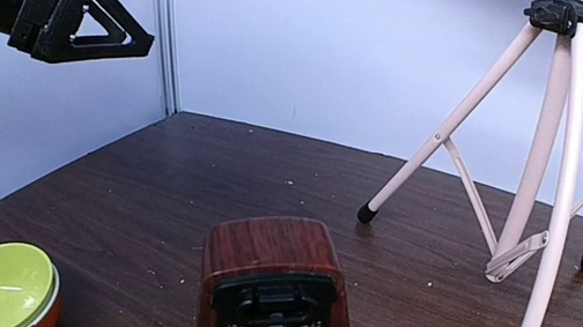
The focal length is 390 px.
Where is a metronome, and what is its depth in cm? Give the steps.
Pixel: (272, 317)
Opposite edges: (197, 310), (346, 296)
Size in pixels = √((346 − 197)² + (310 − 296)²) = 150 px
Physical size ≈ 4.1 cm
Depth = focal length × physical size ÷ size in pixels = 390 × 4.1 ÷ 150 = 10.7 cm
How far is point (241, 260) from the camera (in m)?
0.103
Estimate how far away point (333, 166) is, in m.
0.601
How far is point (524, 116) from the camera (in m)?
0.495
